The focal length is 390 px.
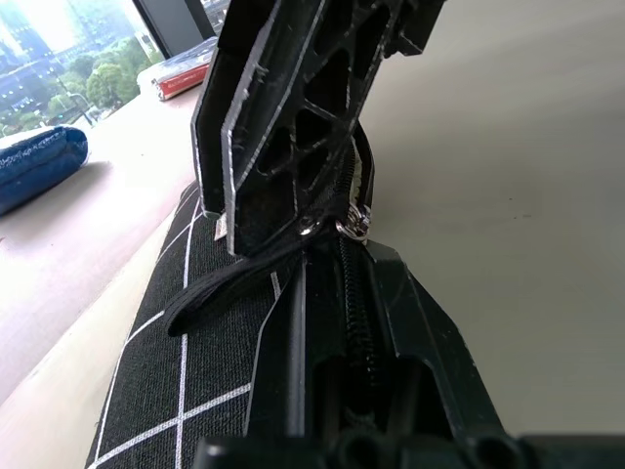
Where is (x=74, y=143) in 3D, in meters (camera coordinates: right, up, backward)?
(-0.237, 0.099, -0.388)

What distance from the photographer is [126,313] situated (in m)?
0.19

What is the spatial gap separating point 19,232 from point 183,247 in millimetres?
255

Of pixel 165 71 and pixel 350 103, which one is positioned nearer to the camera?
pixel 350 103

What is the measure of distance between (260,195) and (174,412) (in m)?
0.06

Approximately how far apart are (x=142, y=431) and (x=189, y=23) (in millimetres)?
898

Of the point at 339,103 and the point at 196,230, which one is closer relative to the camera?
the point at 339,103

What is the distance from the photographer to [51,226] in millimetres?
313

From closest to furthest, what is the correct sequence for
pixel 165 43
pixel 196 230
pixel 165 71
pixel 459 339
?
pixel 459 339 < pixel 196 230 < pixel 165 71 < pixel 165 43

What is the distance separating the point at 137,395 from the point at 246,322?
0.04 metres

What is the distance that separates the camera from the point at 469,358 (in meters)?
0.06

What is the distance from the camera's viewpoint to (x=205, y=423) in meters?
0.09

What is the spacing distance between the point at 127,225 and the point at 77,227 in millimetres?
57

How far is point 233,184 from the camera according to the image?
0.267 ft

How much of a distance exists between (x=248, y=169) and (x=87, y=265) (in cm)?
21.1

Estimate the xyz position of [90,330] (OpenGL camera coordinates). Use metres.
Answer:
(-0.109, -0.044, -0.191)

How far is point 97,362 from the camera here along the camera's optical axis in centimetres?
17.3

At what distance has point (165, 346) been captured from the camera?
11.2cm

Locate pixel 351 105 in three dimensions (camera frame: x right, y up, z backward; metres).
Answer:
(0.008, 0.028, -0.080)

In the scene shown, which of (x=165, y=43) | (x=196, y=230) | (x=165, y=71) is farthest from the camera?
(x=165, y=43)

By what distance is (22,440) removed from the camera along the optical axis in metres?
0.16

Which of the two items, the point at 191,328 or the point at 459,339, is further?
the point at 191,328

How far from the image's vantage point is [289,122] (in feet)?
0.25
